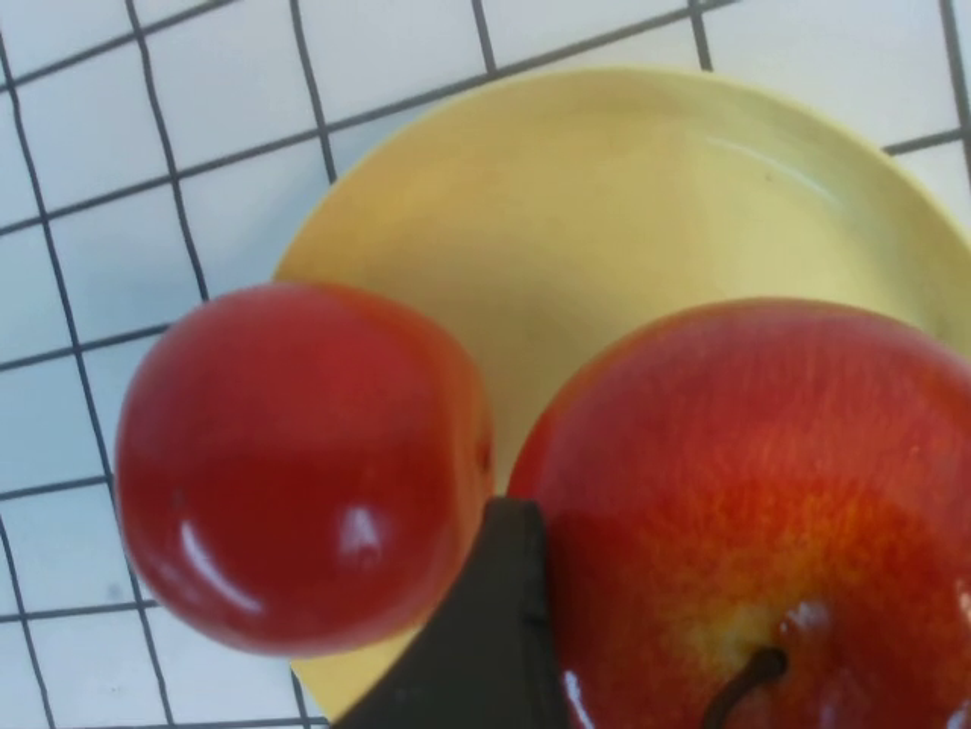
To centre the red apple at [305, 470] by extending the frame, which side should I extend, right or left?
Left.

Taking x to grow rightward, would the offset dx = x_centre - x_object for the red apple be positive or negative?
Positive.

